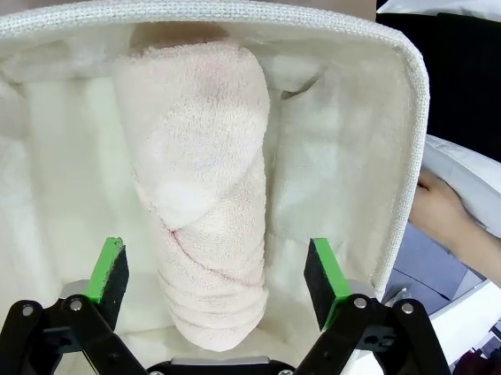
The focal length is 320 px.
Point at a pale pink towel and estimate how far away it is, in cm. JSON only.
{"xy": [192, 101], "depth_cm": 13.4}
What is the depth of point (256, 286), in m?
0.207
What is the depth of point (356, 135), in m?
0.192
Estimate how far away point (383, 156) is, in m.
0.170
